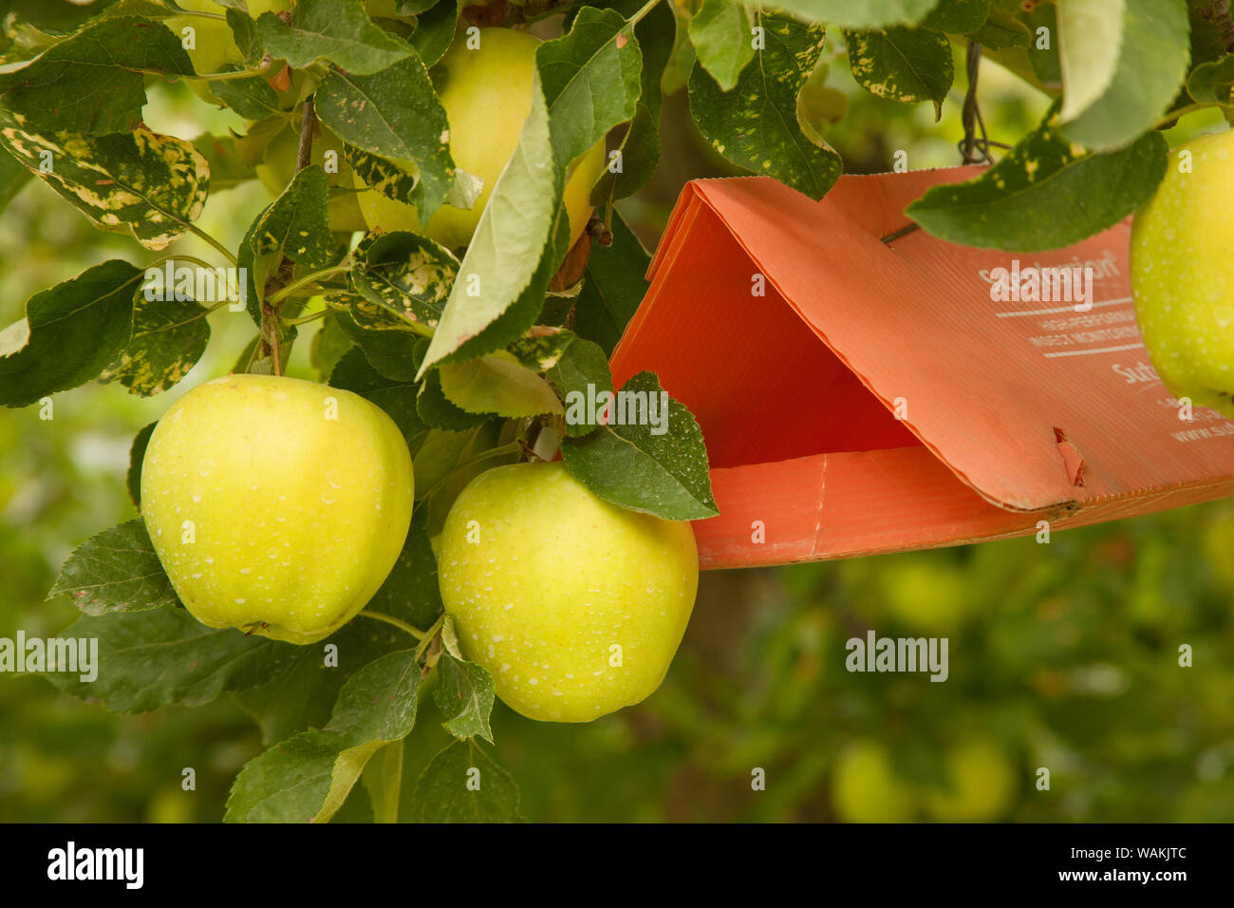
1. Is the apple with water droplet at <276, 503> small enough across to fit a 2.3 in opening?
No
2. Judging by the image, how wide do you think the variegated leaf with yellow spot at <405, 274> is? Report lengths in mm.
About 31 mm
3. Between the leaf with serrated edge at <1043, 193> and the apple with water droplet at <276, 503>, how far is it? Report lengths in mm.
About 238 mm
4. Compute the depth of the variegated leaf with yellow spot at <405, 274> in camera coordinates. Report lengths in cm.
About 49.8 cm
